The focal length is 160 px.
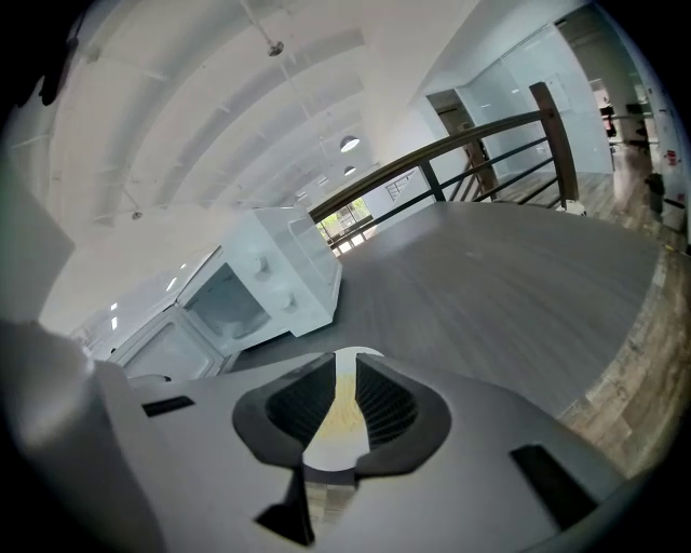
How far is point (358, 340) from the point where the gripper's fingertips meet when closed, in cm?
15.7

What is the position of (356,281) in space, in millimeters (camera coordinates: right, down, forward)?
(36, 14, 447)

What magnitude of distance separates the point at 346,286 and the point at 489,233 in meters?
0.371

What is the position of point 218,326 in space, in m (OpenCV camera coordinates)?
(-0.440, 0.178, 0.481)

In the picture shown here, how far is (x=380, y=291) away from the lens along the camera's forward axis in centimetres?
34.0

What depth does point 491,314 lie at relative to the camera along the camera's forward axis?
152mm

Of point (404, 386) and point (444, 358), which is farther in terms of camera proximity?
point (444, 358)

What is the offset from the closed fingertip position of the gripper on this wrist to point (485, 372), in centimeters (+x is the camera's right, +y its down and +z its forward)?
(13.9, 3.7, 0.5)

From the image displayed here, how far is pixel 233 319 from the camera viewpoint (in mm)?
550

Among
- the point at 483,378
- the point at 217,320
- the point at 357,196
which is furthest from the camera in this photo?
the point at 357,196

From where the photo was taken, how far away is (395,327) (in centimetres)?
23.2

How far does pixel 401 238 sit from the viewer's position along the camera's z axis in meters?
0.548

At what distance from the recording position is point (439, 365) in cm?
14.7

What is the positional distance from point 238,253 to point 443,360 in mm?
340

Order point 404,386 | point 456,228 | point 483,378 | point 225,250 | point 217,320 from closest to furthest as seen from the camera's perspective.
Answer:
point 404,386, point 483,378, point 225,250, point 456,228, point 217,320

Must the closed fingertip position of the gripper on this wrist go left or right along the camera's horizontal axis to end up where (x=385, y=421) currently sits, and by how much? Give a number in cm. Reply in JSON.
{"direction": "right", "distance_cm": 3.0}

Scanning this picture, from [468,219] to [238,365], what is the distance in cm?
77.1

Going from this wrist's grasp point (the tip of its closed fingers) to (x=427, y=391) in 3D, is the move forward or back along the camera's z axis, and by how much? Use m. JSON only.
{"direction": "back", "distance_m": 0.049}

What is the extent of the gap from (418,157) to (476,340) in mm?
957

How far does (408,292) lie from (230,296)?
0.649 m

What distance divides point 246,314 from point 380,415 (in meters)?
0.677

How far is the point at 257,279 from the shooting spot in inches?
10.85

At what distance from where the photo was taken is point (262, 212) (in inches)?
9.95

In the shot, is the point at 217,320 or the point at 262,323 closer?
the point at 262,323

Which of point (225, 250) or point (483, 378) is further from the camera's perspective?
point (225, 250)

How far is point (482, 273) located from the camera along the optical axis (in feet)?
0.687

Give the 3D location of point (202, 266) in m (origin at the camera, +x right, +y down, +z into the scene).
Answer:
(-0.328, -0.023, 0.311)
